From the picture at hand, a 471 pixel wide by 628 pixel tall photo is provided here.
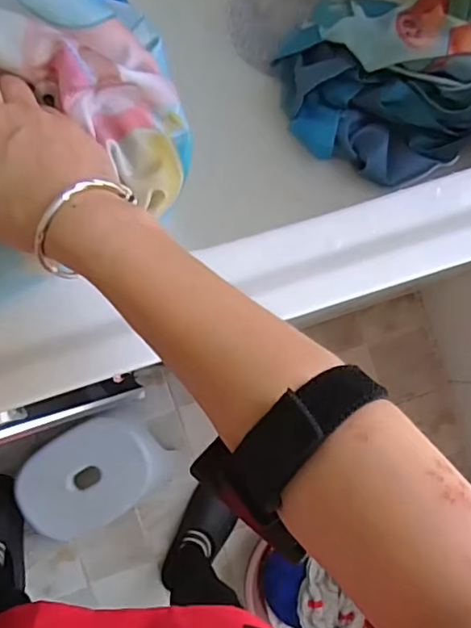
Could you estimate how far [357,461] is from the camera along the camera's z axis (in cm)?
18.8

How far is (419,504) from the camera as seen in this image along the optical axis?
0.178m

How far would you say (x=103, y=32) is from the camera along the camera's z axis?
34.5 cm

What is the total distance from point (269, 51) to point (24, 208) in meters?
0.381

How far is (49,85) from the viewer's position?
13.77 inches

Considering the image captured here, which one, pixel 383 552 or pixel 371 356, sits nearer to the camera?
pixel 383 552

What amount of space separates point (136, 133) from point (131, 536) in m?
1.183

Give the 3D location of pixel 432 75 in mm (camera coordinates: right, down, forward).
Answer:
(173, -207, 504)

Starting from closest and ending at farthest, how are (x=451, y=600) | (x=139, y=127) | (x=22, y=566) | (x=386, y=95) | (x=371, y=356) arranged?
(x=451, y=600) → (x=139, y=127) → (x=386, y=95) → (x=22, y=566) → (x=371, y=356)

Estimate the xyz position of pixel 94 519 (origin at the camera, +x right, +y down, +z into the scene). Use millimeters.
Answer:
(-285, 418, 1132)

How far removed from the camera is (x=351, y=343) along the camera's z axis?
1380 mm

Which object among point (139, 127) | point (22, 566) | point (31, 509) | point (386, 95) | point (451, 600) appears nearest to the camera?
point (451, 600)

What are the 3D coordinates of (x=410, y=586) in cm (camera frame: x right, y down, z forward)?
(5.6, 8.7, 17.0)

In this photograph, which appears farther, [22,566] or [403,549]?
[22,566]

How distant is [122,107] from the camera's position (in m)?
0.358

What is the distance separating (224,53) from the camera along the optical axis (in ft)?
2.043

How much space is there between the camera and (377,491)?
18.2cm

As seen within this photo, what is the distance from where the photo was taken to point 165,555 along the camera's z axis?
4.326 ft

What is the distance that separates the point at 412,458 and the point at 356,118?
0.428m

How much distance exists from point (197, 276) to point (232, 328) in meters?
0.033

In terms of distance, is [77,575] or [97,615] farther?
[77,575]

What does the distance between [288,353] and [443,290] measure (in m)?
1.119

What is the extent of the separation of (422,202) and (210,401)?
23.1 centimetres
